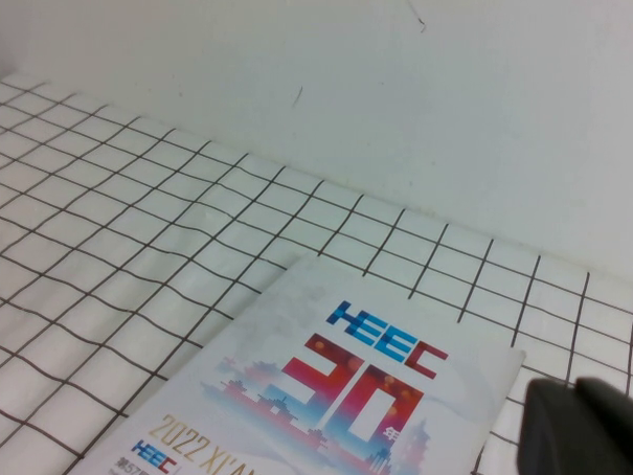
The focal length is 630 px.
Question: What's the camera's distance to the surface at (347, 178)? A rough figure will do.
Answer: 28 inches.

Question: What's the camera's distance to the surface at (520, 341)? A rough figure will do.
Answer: 22 inches.

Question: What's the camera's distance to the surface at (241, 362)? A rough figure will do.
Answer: 19 inches.

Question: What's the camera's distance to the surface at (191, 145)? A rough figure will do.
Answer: 29 inches.

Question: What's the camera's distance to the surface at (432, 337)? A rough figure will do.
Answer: 21 inches.

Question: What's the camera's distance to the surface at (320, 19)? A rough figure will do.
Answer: 24 inches.

